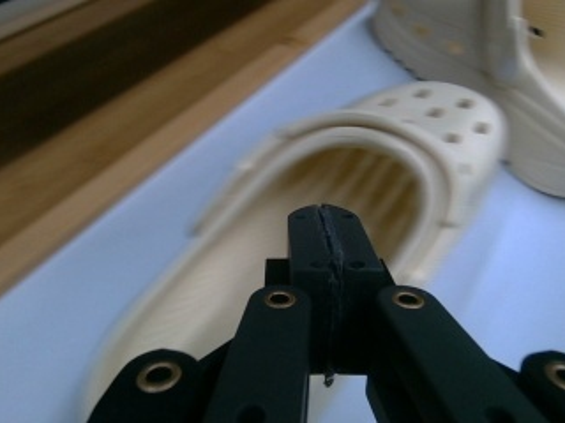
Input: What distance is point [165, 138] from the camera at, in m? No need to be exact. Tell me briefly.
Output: Point [165, 138] sits 0.27 meters from the camera.
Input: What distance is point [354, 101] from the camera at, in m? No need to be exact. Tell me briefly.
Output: Point [354, 101] sits 0.31 meters from the camera.
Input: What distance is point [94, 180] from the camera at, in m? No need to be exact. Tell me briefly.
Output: Point [94, 180] sits 0.24 meters from the camera.
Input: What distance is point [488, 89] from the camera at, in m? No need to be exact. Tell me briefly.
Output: Point [488, 89] sits 0.27 meters from the camera.
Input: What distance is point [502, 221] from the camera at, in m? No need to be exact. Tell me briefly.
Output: Point [502, 221] sits 0.25 meters from the camera.
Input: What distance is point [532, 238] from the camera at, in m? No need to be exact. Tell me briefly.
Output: Point [532, 238] sits 0.24 meters from the camera.
